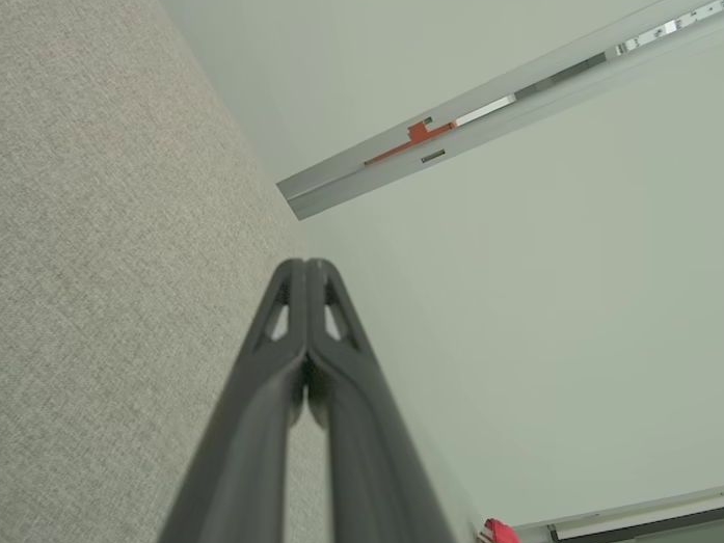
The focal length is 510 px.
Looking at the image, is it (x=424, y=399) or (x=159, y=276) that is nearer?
(x=159, y=276)

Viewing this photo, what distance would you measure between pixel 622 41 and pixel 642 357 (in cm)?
56.1

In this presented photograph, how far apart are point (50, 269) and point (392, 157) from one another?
627 mm

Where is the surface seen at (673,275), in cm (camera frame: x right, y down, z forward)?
(49.5, 0.5, 86.9)

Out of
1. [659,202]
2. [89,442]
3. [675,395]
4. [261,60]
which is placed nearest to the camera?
[89,442]

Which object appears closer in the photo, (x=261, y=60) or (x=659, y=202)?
(x=261, y=60)

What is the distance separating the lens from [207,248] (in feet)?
0.961

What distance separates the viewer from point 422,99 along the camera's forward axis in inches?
28.06

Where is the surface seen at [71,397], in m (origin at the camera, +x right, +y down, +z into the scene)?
(-0.108, 0.047, 0.178)

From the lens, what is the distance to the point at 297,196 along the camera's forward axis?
802 millimetres

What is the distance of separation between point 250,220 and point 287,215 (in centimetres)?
8.4

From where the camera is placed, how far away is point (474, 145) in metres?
0.752

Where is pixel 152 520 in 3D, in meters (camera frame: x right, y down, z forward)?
(-0.083, 0.100, 0.196)

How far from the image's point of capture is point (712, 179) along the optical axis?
774mm

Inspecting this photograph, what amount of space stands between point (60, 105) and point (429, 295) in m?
0.742

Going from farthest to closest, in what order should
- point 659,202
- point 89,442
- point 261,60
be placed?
point 659,202 > point 261,60 > point 89,442

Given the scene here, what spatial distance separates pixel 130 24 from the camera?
30.6 cm

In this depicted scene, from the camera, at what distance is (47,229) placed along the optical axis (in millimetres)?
190

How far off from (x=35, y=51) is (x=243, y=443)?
0.796 feet

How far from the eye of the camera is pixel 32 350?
169mm

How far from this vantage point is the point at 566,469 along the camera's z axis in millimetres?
1154

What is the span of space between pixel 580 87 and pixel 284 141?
413mm

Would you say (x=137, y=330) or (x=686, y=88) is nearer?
(x=137, y=330)
